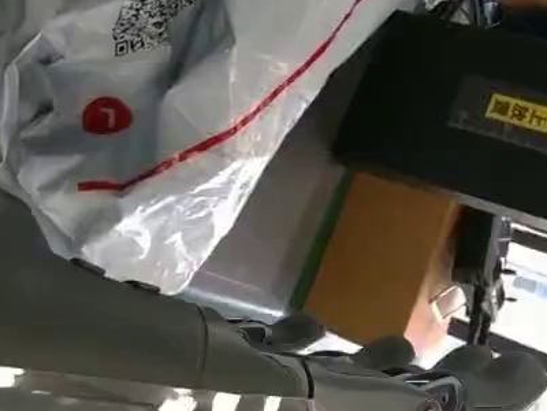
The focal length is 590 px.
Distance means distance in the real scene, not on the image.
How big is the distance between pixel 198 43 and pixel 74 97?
54 mm

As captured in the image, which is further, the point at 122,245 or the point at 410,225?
the point at 410,225

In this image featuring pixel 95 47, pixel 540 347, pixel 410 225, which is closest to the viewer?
pixel 95 47

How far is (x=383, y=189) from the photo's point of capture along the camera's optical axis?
2.047 feet

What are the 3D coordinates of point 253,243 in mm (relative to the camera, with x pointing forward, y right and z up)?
(471, -13, -29)

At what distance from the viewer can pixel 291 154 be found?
47.6cm

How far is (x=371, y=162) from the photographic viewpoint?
0.513 metres

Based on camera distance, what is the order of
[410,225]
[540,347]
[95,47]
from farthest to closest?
[540,347]
[410,225]
[95,47]

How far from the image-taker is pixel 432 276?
61.9 cm

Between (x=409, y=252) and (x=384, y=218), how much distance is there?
0.045m

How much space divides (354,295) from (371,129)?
7.71 inches

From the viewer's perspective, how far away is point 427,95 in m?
0.502

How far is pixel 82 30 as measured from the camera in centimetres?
22.8

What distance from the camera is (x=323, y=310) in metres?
0.637

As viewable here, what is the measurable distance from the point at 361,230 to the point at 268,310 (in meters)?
0.153

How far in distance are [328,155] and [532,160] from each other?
0.178m

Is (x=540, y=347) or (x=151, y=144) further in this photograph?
(x=540, y=347)

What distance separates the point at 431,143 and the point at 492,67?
0.084 m

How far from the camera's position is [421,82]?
1.665 feet

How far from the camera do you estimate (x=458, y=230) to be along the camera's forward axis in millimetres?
645

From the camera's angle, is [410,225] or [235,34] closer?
[235,34]

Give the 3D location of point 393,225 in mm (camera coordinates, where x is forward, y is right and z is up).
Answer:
(620, 128, -21)

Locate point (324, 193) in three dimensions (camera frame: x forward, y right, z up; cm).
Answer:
(54.8, 4.9, 1.1)
